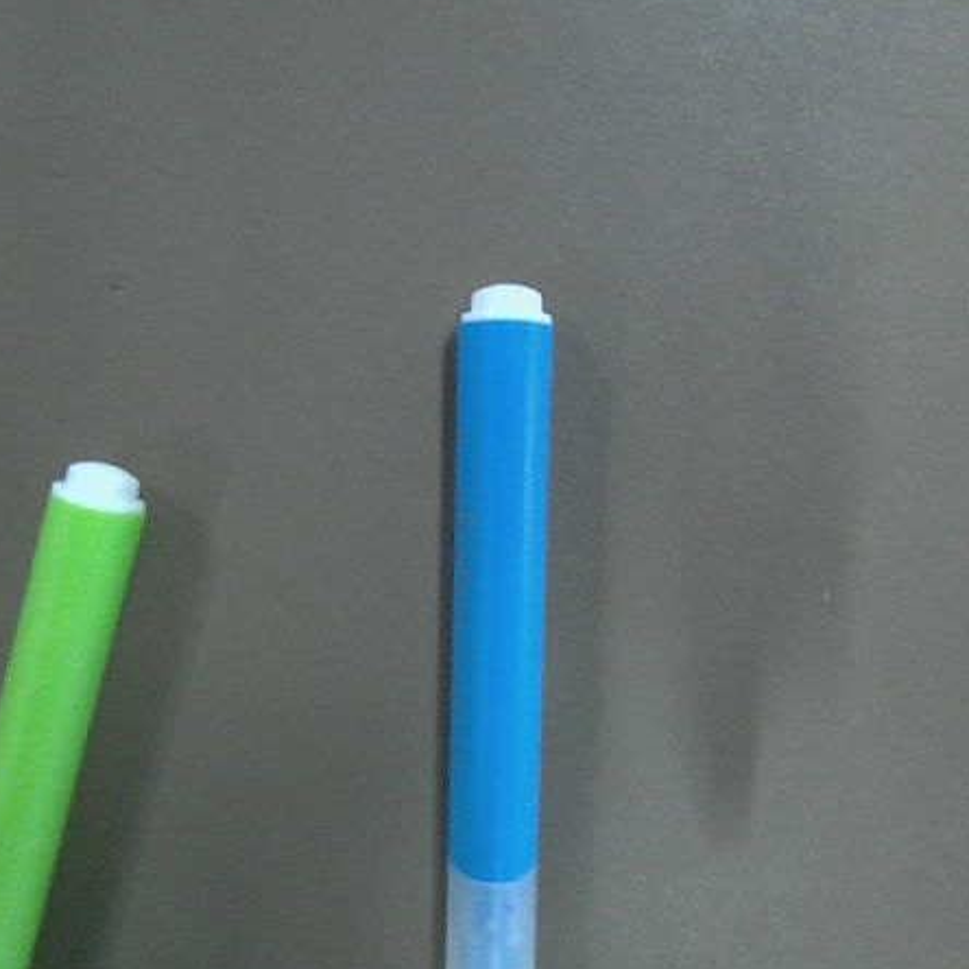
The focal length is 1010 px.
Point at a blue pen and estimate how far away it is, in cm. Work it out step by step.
Position in the image: (505, 330)
Endpoints: (453, 647), (542, 650)
Size in pixels = √((542 − 453)² + (650 − 647)²) = 89 px
Real size ≈ 1.5 cm
Distance from the camera = focal length × real size / size in pixels = 1010 × 1.5 / 89 = 17.0 cm
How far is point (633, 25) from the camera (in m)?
0.17
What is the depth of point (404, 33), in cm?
17.4
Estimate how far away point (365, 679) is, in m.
0.18
